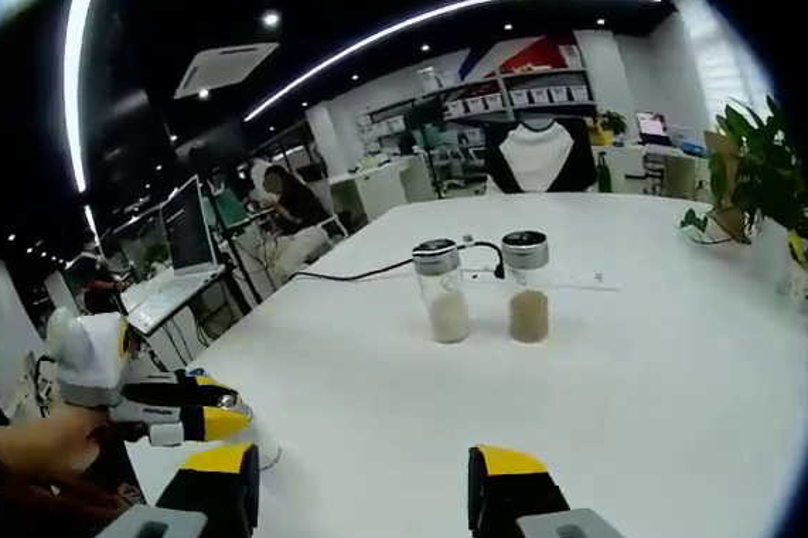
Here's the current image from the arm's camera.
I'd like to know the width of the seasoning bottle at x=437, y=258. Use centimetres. 4.7 cm
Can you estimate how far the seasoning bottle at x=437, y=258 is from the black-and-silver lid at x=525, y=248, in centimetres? 9.7 cm
